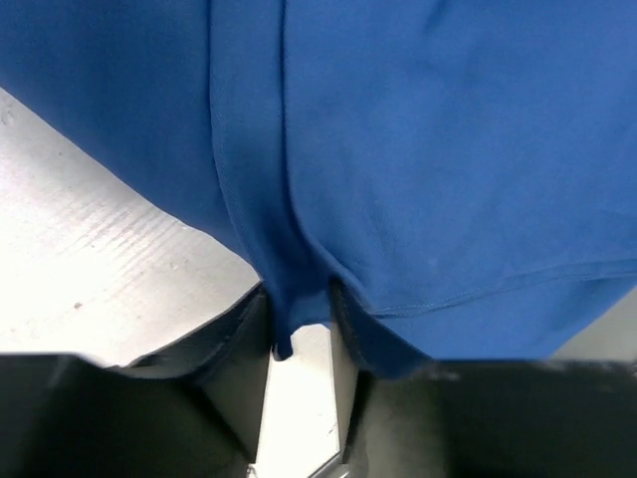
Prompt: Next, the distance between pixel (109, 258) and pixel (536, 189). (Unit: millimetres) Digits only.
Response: 214

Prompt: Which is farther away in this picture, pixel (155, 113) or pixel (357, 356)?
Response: pixel (155, 113)

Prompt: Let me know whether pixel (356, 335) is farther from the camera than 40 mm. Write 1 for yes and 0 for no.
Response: 1

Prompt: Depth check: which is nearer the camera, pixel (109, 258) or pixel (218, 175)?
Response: pixel (218, 175)

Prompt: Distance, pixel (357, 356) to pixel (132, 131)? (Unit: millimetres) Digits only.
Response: 104

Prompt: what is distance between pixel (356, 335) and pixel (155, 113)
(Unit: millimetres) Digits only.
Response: 97

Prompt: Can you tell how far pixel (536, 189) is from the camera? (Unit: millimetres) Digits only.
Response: 203

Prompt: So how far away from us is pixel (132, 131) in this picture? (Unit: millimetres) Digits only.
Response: 128

